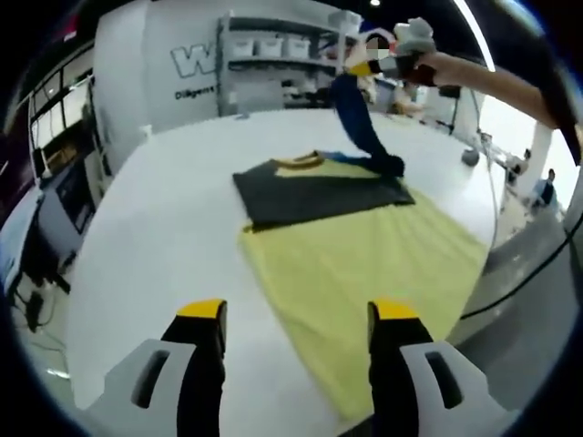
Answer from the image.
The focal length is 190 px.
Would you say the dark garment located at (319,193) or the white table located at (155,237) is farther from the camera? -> The dark garment.
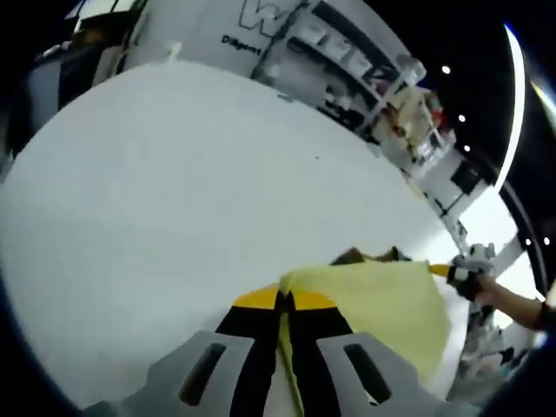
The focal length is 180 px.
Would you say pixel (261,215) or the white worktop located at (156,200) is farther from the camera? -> Pixel (261,215).
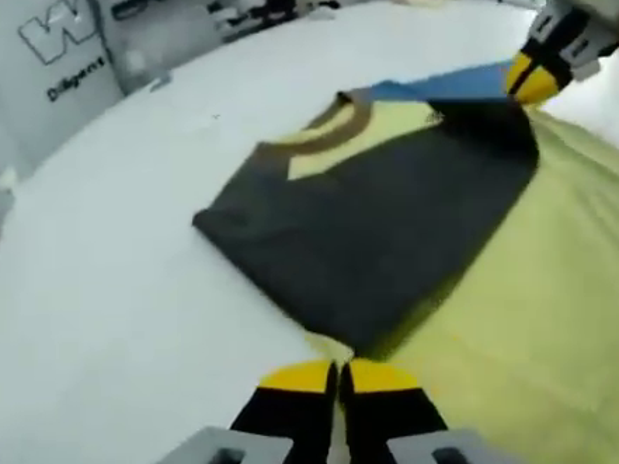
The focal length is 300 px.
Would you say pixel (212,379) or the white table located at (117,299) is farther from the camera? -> The white table located at (117,299).
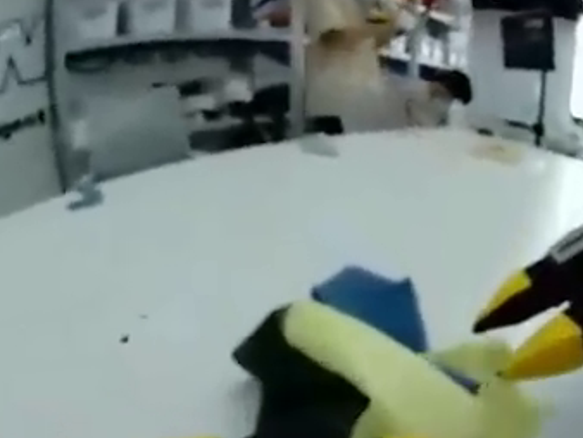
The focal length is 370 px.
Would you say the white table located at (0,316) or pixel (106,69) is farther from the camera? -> Pixel (106,69).
